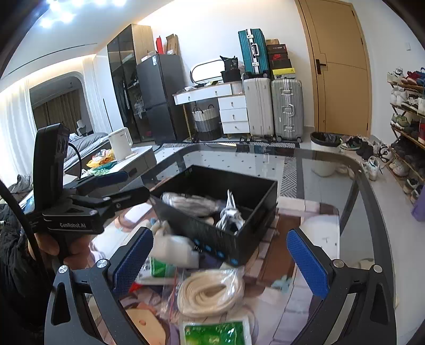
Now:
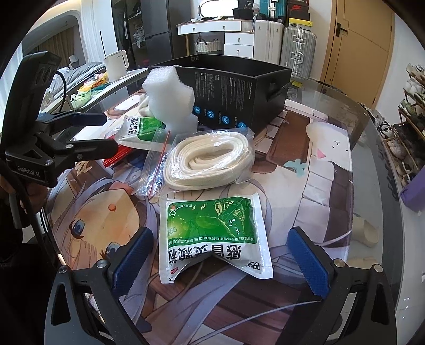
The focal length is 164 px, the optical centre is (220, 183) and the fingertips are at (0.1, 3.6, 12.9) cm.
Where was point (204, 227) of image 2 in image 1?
[209, 342]
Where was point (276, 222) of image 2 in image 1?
[261, 335]
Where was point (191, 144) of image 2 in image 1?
[195, 282]
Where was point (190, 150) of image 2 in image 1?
[194, 288]
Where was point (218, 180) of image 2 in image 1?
[217, 312]
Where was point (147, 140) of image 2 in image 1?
[161, 277]
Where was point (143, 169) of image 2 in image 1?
[162, 297]
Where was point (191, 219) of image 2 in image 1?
[201, 338]
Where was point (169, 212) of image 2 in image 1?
[186, 332]
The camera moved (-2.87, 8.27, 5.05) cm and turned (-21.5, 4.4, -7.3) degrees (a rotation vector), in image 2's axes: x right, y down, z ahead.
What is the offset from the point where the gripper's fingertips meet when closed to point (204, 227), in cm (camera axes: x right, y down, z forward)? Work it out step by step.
Same point in image 1: (209, 342)
Lens distortion: too large to triangulate
Depth ≈ 10.7 cm
Right of the camera = (x - centre x) · depth / focal length = (204 - 220) · 10.7 / 164 = -1.0 cm
Down from the camera = (y - centre y) · depth / focal length = (227 - 183) · 10.7 / 164 = 2.9 cm
From the fingertips = (right, down, depth) - fingertips = (-1.0, 2.9, 10.7) - (0.1, 3.6, 12.9) = (-1.1, -0.7, -2.2) cm
If I closed now, would that point be between the fingertips? maybe
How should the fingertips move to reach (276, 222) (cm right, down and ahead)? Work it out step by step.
Same point in image 1: (261, 335)
Lens distortion: too large to triangulate
Depth ≈ 12.3 cm
Right of the camera ≈ 4.5 cm
Down from the camera ≈ 3.1 cm
From the fingertips = (right, down, depth) - fingertips = (4.5, 3.1, 12.3) - (0.1, 3.6, 12.9) = (4.4, -0.5, -0.6) cm
If I closed now, would that point be between the fingertips? maybe
